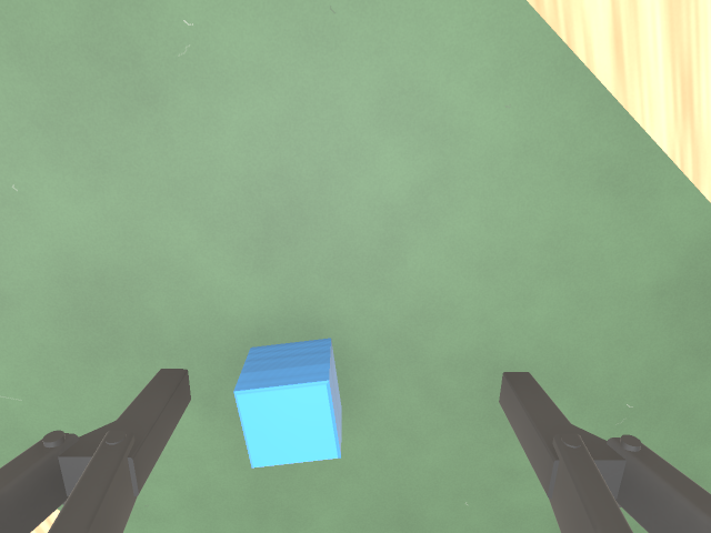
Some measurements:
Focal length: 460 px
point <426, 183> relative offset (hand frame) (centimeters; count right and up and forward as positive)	[2.6, 6.4, 1.9]
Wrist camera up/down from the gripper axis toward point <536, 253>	up
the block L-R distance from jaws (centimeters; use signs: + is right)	-1.7
